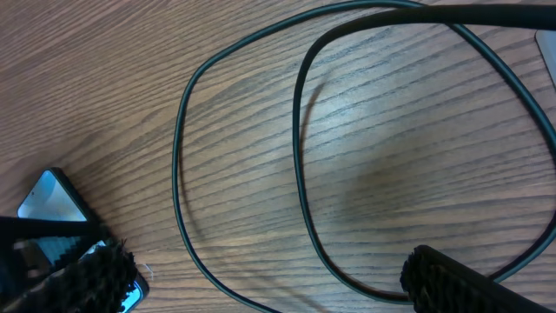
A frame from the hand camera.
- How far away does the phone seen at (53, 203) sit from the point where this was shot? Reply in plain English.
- The photo places the phone seen at (53, 203) at a depth of 27.2 centimetres.
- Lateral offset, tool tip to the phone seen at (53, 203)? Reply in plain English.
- The left/right gap between the gripper fingers and the phone seen at (53, 203) measures 21.8 centimetres left.
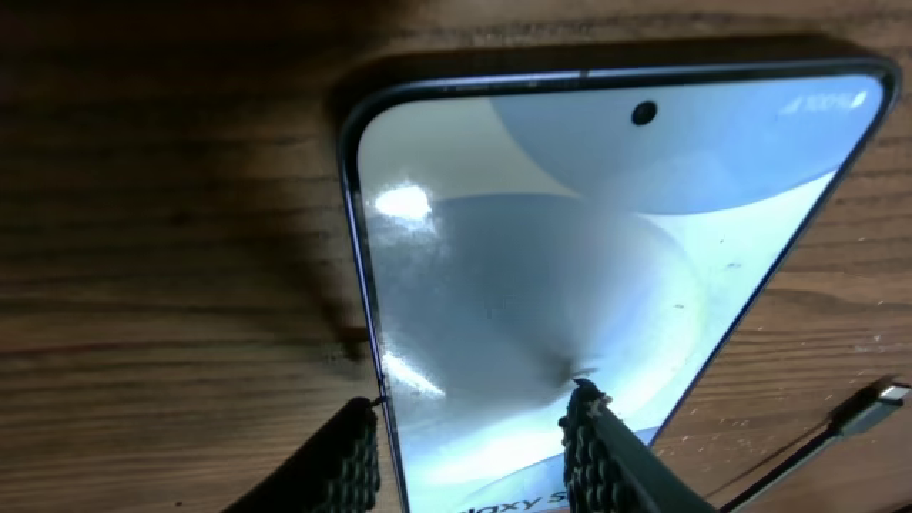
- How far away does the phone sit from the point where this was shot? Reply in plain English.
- The photo places the phone at a depth of 6.7 centimetres.
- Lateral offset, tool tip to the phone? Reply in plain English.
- The left/right gap between the gripper fingers and the phone measures 2.0 centimetres right.
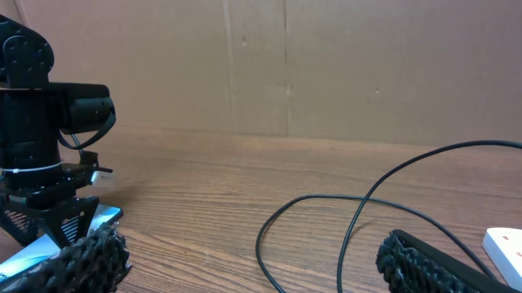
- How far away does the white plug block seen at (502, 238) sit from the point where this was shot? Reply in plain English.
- The photo places the white plug block seen at (502, 238) at a depth of 28.7 centimetres.
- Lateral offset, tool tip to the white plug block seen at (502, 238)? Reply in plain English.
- The left/right gap between the gripper fingers and the white plug block seen at (502, 238) measures 26.6 centimetres right.
